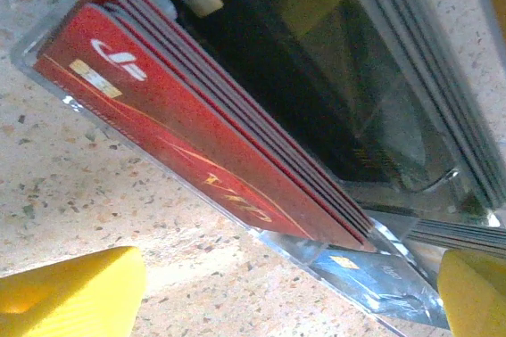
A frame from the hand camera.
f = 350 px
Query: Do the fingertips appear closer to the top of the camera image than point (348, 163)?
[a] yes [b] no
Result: [b]
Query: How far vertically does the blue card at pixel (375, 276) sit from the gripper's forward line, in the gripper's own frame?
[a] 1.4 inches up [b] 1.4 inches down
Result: [b]
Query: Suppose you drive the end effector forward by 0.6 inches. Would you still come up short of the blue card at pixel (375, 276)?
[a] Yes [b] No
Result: [a]
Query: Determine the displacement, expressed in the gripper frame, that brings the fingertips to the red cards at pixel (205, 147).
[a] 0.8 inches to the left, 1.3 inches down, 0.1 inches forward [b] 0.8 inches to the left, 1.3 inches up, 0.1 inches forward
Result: [b]
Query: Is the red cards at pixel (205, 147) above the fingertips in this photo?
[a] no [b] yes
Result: [b]
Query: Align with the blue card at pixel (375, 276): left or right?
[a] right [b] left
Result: [a]
